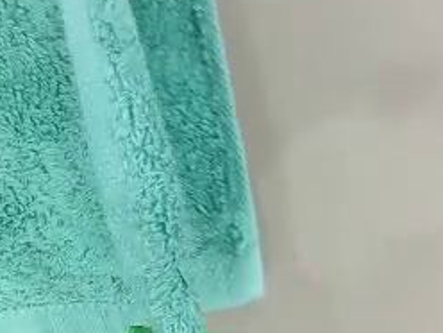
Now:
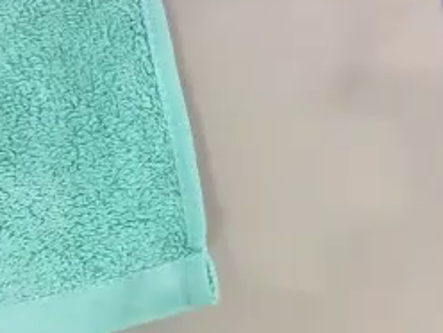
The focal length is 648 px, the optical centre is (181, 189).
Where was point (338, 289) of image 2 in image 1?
[428, 282]
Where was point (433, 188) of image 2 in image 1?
out of view
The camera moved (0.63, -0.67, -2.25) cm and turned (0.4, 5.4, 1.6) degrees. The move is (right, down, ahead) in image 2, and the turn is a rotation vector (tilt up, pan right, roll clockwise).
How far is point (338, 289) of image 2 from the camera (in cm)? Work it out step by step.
Match in image 1: (428, 282)
Lens distortion: too large to triangulate
Depth ≈ 24.1 cm
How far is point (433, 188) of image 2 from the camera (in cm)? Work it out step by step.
Match in image 1: out of view, so can't triangulate
Depth ≈ 23.9 cm
